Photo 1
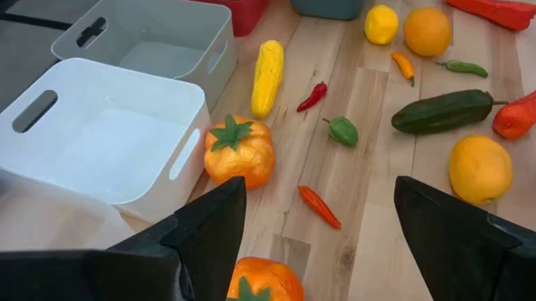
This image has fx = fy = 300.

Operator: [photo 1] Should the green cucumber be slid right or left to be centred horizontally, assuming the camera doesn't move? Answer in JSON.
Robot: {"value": "left"}
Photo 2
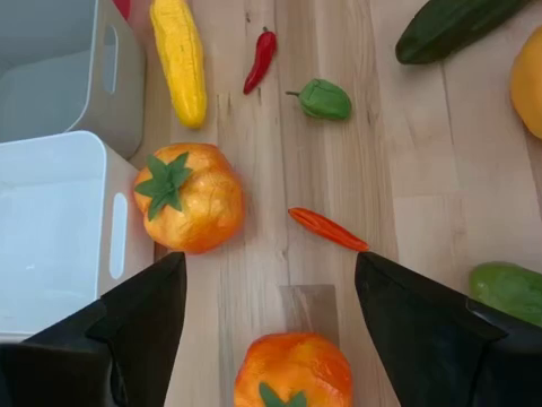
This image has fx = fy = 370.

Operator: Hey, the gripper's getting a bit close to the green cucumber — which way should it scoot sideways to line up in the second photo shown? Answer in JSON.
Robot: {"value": "right"}
